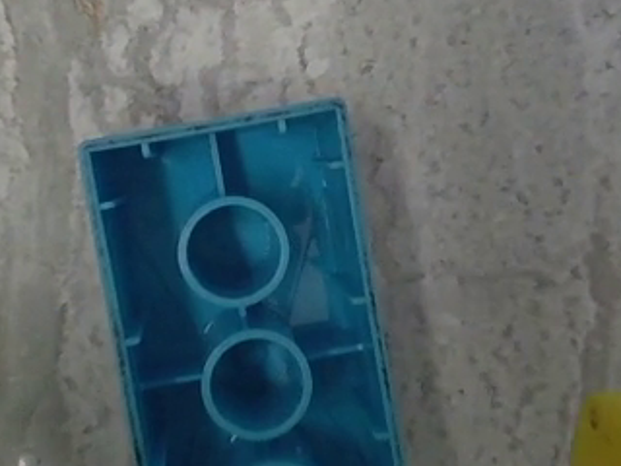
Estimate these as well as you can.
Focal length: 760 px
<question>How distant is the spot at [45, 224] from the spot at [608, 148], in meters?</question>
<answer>~0.084 m</answer>
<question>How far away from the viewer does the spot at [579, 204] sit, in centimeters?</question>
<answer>~11.9 cm</answer>
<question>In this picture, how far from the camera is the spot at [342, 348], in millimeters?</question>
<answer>~97 mm</answer>
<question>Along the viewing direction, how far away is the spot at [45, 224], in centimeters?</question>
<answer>~10.8 cm</answer>
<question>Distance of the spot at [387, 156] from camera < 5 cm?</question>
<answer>nope</answer>
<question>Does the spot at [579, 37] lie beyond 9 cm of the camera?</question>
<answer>yep</answer>
